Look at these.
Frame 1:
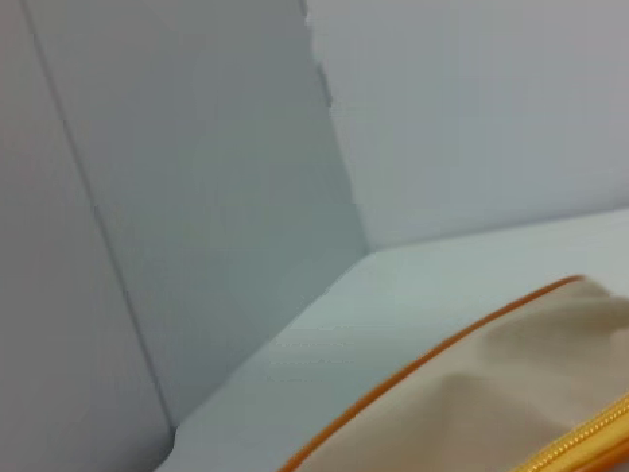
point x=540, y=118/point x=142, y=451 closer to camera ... point x=142, y=451
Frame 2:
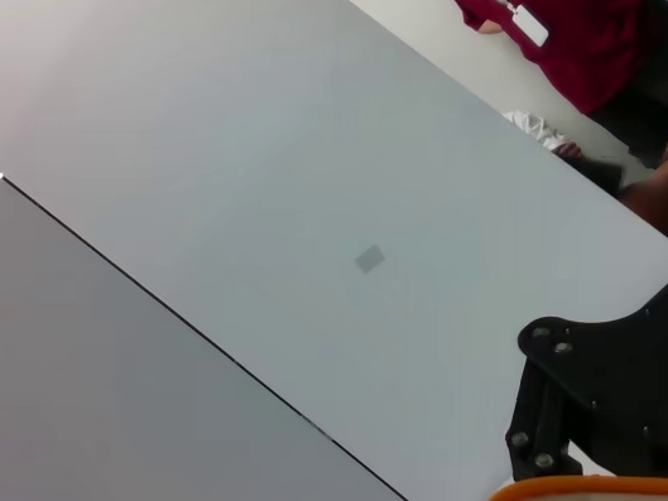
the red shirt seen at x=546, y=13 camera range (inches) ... 51.4
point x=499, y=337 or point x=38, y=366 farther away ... point x=499, y=337
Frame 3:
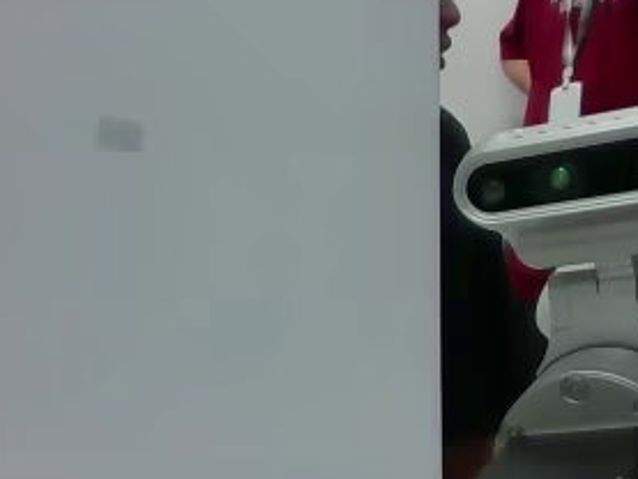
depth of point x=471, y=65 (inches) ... 72.8
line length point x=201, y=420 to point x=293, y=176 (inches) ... 6.0
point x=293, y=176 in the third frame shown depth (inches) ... 31.6
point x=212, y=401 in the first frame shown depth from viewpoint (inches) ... 23.3
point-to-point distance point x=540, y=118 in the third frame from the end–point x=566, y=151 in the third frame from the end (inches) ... 1.5
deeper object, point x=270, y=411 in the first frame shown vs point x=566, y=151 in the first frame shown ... point x=566, y=151 in the first frame shown
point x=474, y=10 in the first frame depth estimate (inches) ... 29.2
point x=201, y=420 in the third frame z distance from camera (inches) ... 32.2
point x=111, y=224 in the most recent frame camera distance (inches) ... 32.0
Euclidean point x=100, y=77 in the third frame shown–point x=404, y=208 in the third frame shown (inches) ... 7.5
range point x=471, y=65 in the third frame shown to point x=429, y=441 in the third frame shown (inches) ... 43.3
